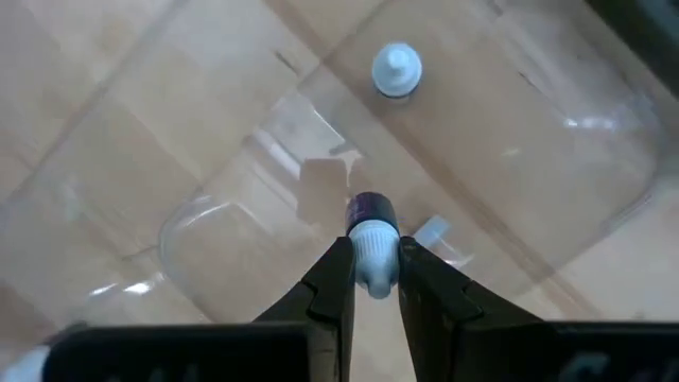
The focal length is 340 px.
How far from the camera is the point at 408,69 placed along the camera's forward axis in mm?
115

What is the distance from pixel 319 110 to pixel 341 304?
0.117 m

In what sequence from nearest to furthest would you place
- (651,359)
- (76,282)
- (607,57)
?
(651,359)
(607,57)
(76,282)

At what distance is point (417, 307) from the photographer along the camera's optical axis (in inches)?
3.13

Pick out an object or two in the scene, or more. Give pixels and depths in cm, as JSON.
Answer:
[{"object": "tiny white-capped bottle", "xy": [371, 240], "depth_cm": 10.6}]

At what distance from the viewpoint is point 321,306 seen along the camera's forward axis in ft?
0.209

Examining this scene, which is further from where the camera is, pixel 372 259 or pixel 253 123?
pixel 253 123

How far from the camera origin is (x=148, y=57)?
0.563ft

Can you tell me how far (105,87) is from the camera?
6.99 inches

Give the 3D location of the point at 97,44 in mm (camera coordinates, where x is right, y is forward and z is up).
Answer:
(-126, 174, 76)

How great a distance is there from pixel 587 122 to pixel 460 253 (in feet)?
0.263

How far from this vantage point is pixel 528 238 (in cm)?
16.2

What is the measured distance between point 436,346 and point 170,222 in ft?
0.535

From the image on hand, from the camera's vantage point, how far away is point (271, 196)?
0.176 meters

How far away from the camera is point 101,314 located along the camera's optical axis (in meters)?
0.202

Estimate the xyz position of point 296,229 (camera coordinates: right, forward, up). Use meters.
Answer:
(-0.023, 0.177, -0.019)

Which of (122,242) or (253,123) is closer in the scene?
(253,123)

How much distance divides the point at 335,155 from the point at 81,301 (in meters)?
0.177
